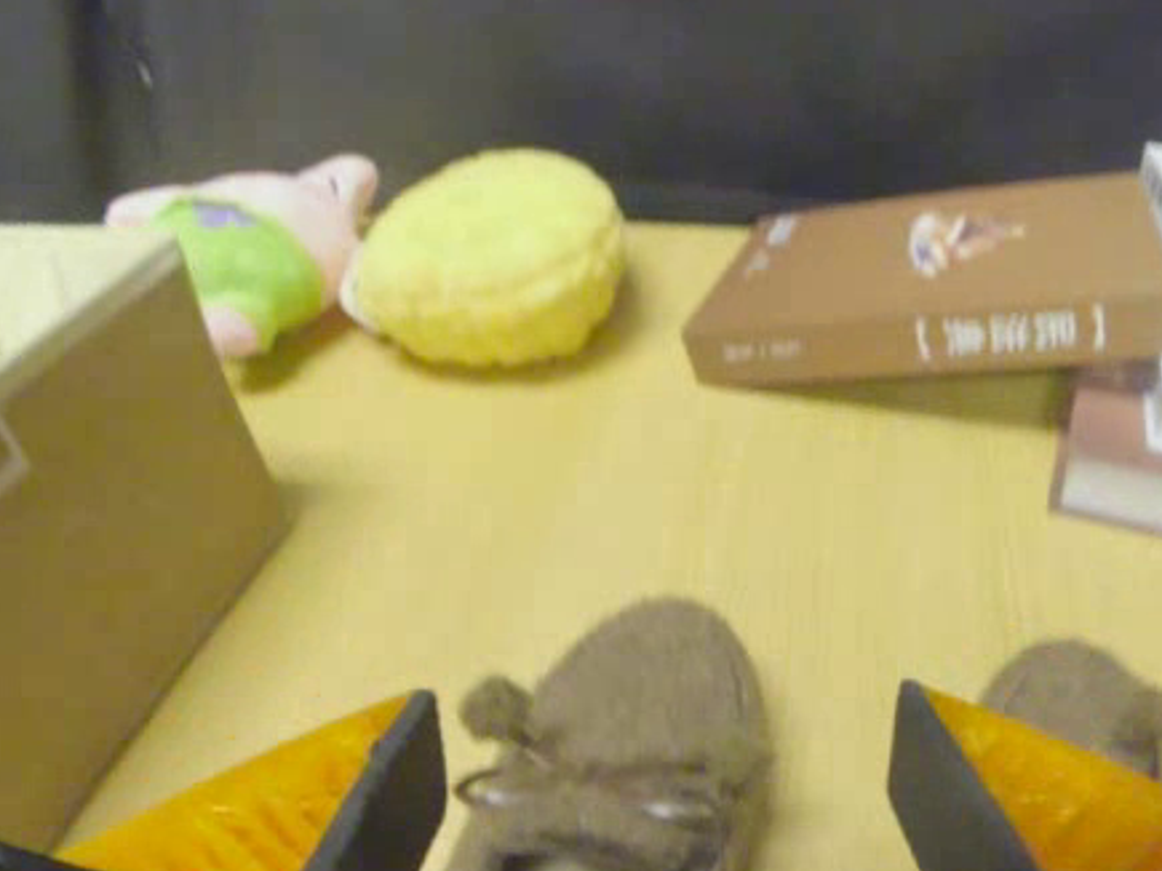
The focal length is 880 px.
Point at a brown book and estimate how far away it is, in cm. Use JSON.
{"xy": [976, 276], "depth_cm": 44.5}
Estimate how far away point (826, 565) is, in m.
0.38
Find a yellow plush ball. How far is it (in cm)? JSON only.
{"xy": [490, 263], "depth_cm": 47.0}
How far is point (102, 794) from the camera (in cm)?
25.9
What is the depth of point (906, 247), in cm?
50.6
